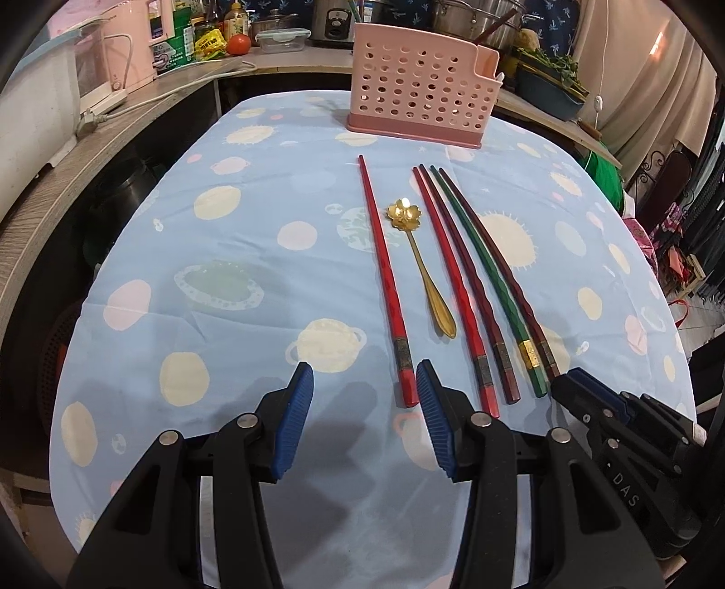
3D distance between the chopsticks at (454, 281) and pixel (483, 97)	26 cm
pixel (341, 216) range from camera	21 cm
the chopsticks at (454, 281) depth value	19 cm
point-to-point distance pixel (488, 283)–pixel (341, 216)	12 cm
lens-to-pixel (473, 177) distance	27 cm
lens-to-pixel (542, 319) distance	18 cm
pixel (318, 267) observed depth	18 cm
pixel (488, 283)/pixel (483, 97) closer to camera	pixel (488, 283)
